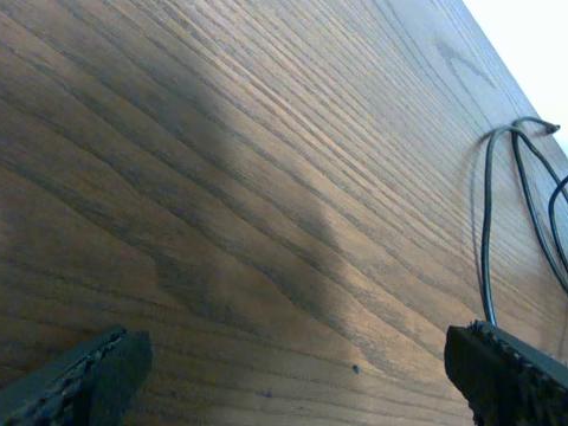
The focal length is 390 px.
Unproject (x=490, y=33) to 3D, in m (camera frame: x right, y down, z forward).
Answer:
(0.208, -0.181, 0.379)

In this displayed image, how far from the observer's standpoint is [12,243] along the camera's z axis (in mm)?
90

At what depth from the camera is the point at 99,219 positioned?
10.4 centimetres

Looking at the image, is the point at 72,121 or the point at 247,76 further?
the point at 247,76

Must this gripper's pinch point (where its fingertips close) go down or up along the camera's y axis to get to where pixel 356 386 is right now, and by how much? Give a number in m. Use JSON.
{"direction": "down", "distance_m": 0.036}

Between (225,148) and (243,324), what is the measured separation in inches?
2.39

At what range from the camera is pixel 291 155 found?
0.159 m

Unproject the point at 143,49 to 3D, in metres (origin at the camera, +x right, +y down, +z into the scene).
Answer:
(-0.045, -0.053, 0.124)

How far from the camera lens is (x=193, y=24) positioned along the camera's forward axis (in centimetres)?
14.0

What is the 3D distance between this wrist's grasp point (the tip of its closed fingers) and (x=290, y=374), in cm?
4.5

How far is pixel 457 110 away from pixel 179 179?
0.244 metres

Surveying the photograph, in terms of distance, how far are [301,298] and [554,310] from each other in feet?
1.042

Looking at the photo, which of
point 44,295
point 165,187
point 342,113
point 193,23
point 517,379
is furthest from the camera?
point 342,113

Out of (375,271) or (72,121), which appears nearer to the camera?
(72,121)

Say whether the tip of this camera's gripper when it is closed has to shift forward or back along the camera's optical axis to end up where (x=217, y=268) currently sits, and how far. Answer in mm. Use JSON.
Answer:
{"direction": "forward", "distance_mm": 29}

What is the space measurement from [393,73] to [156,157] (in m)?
0.170

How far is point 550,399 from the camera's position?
0.063 metres

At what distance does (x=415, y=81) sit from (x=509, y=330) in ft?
0.611

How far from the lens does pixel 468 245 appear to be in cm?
25.1

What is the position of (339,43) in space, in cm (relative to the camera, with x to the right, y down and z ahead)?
(2.9, -8.9, 20.0)

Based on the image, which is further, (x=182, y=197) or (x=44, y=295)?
(x=182, y=197)

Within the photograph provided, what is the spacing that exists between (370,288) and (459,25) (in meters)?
0.282

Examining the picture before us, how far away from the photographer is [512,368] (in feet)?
0.240

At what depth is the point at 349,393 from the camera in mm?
151

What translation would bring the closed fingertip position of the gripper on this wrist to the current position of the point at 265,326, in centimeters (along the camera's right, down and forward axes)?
(-0.8, 0.5, 3.6)

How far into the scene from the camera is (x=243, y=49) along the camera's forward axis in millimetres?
153

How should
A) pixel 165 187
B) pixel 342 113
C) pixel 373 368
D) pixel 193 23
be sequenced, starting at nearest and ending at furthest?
pixel 165 187, pixel 193 23, pixel 373 368, pixel 342 113
